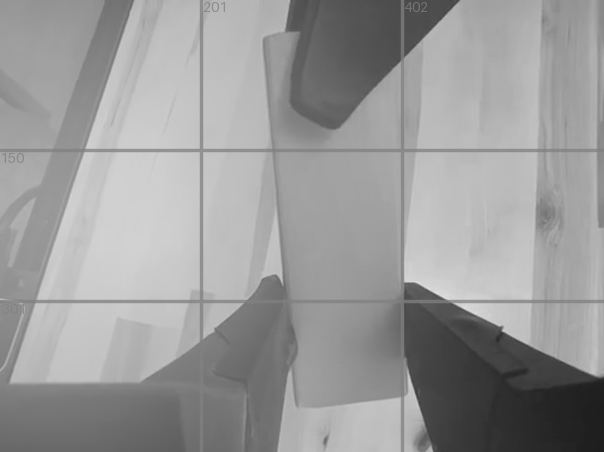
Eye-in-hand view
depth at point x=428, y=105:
298 mm
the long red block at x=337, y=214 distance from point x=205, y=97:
238 mm
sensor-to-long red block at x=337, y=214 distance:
95 mm
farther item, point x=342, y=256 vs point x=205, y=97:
Point x=205, y=97
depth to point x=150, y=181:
284 mm
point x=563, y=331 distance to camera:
259 mm
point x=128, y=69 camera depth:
306 mm
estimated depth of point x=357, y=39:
79 mm
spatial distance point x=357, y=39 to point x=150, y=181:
235 mm
